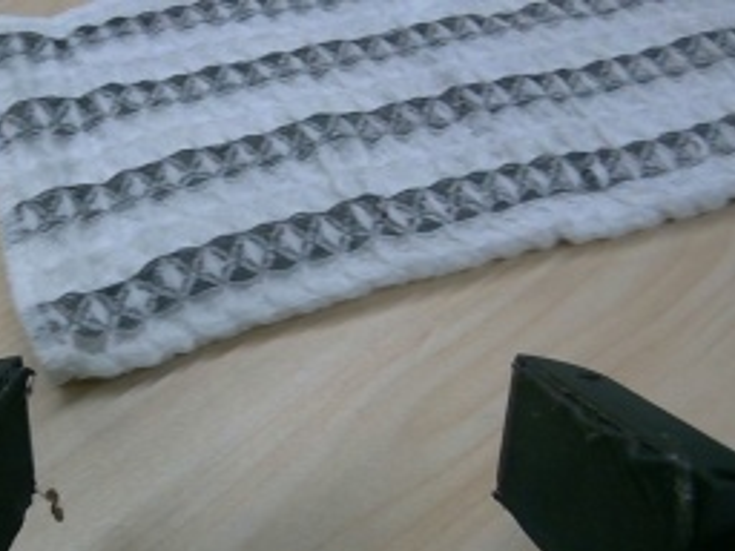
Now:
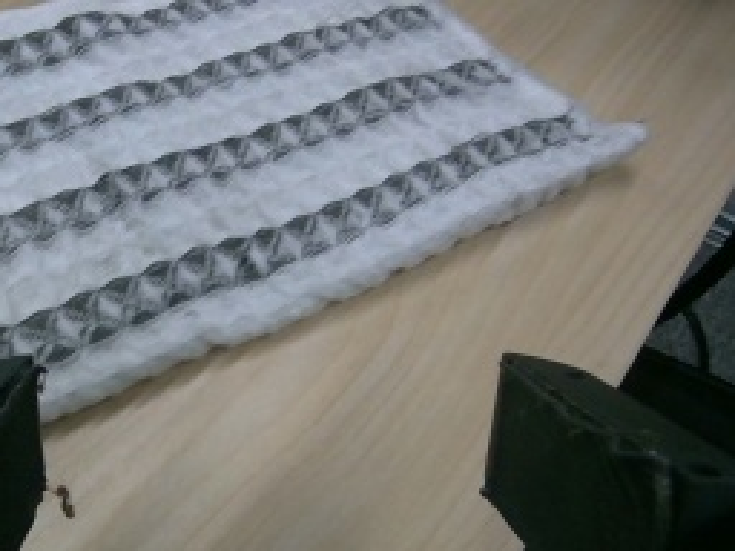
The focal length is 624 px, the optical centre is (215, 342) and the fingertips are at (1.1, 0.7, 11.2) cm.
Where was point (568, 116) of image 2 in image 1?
out of view
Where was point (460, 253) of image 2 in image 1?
out of view
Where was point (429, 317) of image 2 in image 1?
out of view
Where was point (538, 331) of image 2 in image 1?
out of view
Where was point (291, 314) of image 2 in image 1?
[636, 222]
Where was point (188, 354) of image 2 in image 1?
[541, 241]
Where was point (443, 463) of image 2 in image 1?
out of view
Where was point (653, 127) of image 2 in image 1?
out of view
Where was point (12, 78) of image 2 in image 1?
[352, 4]
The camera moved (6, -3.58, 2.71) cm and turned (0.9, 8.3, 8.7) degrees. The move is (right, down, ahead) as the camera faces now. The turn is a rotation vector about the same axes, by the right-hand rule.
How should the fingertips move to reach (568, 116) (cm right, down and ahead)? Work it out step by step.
In image 1: out of view, so can't triangulate
Depth ≈ 18.8 cm
Right of the camera = (x − centre x) × depth ÷ focal length = (568 − 215) × 18.8 ÷ 624 = 10.6 cm
Down from the camera = (y − centre y) × depth ÷ focal length = (116 − 342) × 18.8 ÷ 624 = -6.8 cm
From the fingertips = (right, down, depth) − fingertips = (10.6, -6.8, 18.8) − (1.1, 0.7, 11.2) = (9.5, -7.5, 7.6) cm
If I closed now, would that point be between the fingertips? no
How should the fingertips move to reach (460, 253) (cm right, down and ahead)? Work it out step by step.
In image 1: out of view, so can't triangulate
Depth ≈ 16.2 cm
Right of the camera = (x − centre x) × depth ÷ focal length = (460 − 215) × 16.2 ÷ 624 = 6.4 cm
Down from the camera = (y − centre y) × depth ÷ focal length = (253 − 342) × 16.2 ÷ 624 = -2.3 cm
From the fingertips = (right, down, depth) − fingertips = (6.4, -2.3, 16.2) − (1.1, 0.7, 11.2) = (5.3, -3.0, 5.0) cm
If I closed now, would that point be between the fingertips? no
